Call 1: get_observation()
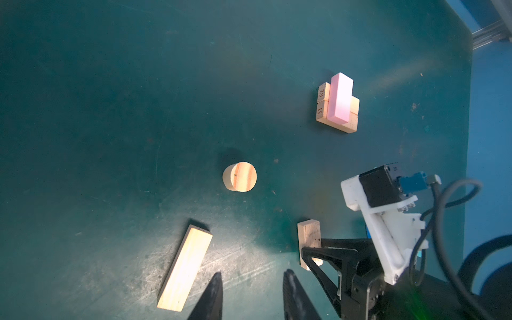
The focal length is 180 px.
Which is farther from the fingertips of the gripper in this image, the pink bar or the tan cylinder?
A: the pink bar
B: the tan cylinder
A
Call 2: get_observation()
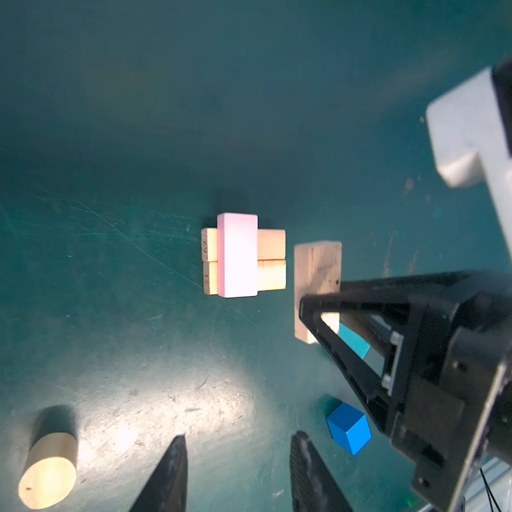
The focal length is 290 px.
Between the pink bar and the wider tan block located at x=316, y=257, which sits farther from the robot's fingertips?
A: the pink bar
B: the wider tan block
A
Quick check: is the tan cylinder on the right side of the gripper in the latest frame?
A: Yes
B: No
B
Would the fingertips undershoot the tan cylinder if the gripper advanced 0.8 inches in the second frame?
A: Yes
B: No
A
